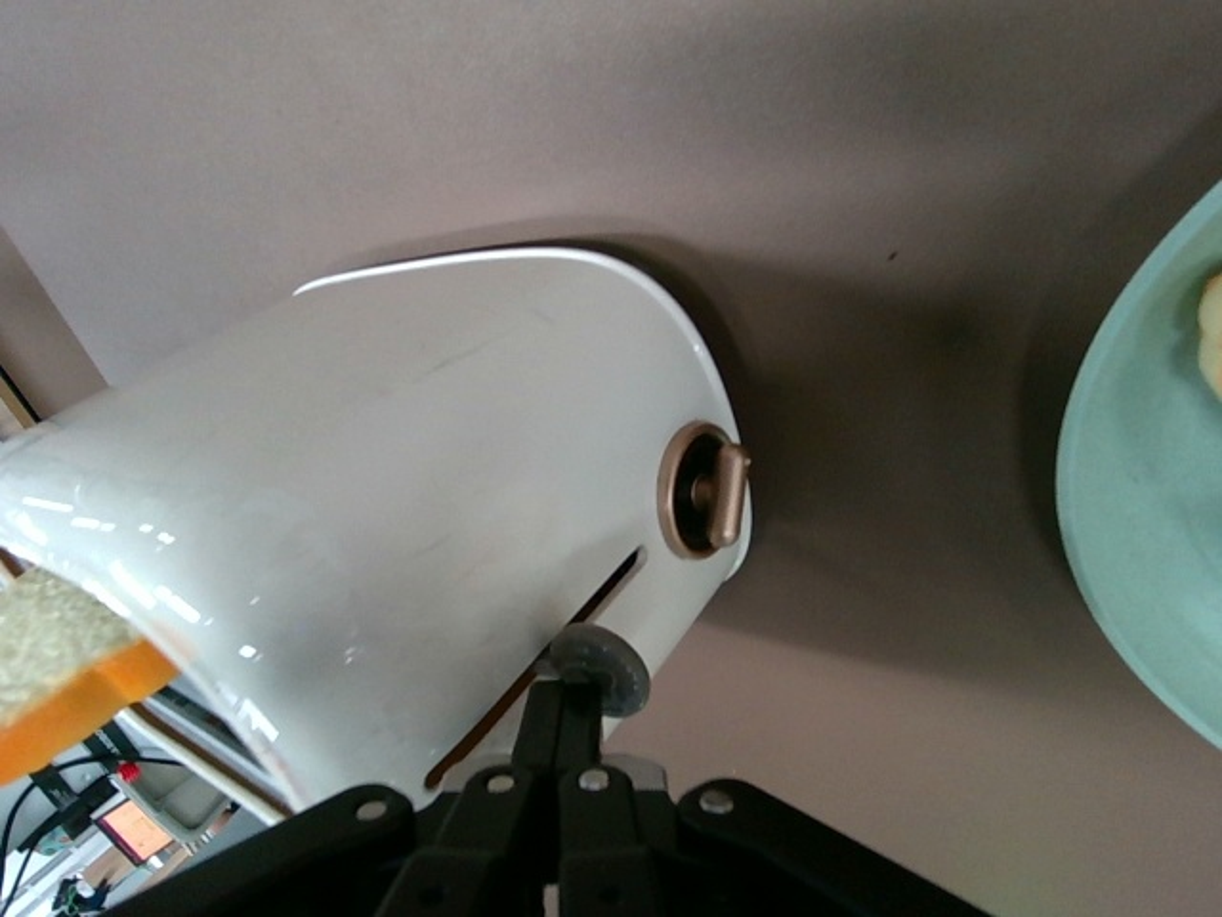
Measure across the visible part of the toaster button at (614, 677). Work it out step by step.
Physical size ≈ 2.3 cm
Edges: (553, 640), (648, 698)
Apparent size = √((648 - 553)² + (698 - 640)²) = 111 px
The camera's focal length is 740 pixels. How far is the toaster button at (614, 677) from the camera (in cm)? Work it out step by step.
Depth = focal length · physical size / apparent size = 740 · 2.3 / 111 = 15.3 cm
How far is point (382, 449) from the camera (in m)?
0.155
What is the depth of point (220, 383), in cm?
19.1
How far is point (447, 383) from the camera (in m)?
0.173
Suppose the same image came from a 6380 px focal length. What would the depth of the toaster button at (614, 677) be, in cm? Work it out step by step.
Depth = focal length · physical size / apparent size = 6380 · 2.3 / 111 = 132.2 cm
